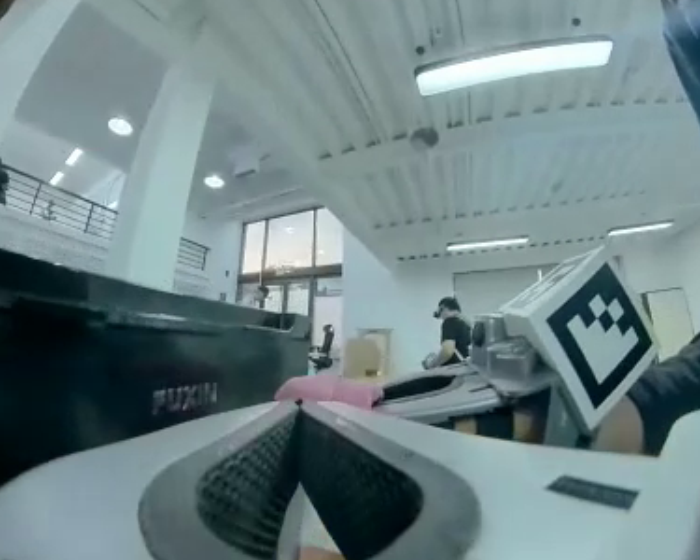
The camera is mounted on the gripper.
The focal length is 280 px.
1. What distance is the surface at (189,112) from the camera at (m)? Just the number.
1.129
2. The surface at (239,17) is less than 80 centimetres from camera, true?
No.
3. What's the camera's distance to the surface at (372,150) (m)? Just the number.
2.551
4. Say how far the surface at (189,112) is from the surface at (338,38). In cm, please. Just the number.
108.0
